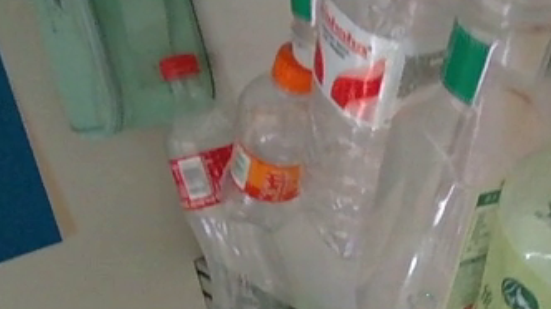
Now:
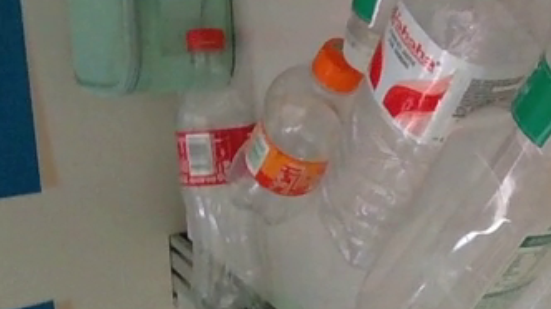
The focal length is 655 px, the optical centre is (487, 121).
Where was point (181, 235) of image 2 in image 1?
[202, 258]
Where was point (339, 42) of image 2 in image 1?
[289, 45]
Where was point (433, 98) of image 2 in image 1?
[375, 83]
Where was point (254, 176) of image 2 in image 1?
[243, 190]
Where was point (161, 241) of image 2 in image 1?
[188, 267]
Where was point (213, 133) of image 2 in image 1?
[203, 155]
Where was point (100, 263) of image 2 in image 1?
[132, 298]
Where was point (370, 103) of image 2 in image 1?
[321, 99]
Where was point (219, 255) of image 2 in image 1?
[233, 269]
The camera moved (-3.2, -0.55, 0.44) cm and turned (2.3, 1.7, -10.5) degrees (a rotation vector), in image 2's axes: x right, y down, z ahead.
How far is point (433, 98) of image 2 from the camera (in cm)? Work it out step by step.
Match in image 1: (375, 83)
Lens distortion: small
Corrected for the turn = (375, 83) rotated by (-2.3, -1.7, 10.5) degrees = (362, 87)
Disparity in x = 362 - 433 = -71 px
Pixels from centre = 362 - 487 = -125 px
Depth = (focal length * move right - pixels from centre * move ahead) / disparity = (655 * (-3.2) - (-125) * 0.44) / (-71) = (-2096 - (-55)) / (-71) = -2041 / (-71) = 28.7 cm
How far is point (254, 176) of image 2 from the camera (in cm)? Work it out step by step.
Match in image 1: (243, 190)
Lens distortion: small
Corrected for the turn = (243, 190) rotated by (-2.3, -1.7, 10.5) degrees = (209, 169)
Disparity in x = 209 - 254 = -45 px
Pixels from centre = 209 - 487 = -278 px
Depth = (focal length * move right - pixels from centre * move ahead) / disparity = (655 * (-3.2) - (-278) * 0.44) / (-45) = (-2096 - (-122.32)) / (-45) = -1973.68 / (-45) = 43.9 cm
